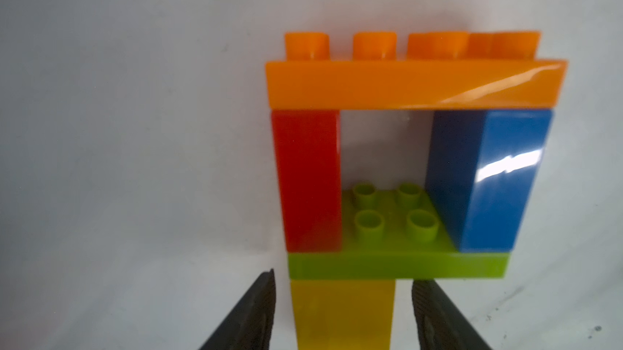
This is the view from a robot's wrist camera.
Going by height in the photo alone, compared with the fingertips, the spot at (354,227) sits higher.
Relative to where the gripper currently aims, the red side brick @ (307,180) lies 0.9 cm to the left and 5.4 cm up.
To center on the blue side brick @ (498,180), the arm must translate right.
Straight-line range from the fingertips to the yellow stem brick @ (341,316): 1.8 cm.
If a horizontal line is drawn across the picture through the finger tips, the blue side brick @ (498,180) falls above it.
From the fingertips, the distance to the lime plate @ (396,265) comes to 3.5 cm.
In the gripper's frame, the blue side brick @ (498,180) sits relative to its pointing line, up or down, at 5.4 cm up.
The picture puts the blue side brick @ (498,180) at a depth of 6.1 cm.
